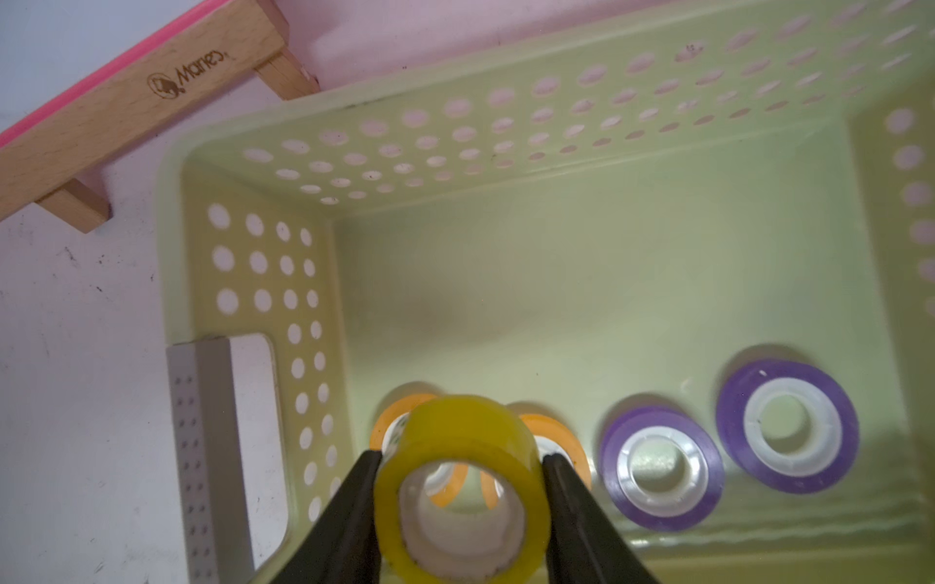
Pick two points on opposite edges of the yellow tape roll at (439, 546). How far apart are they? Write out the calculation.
Actual size ≈ 4.0 cm
Edge pixels: (374, 489), (544, 489)
Size in pixels = 544 - 374 = 170 px
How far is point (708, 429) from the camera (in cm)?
16.0
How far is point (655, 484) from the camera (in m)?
0.160
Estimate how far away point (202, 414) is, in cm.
10.4
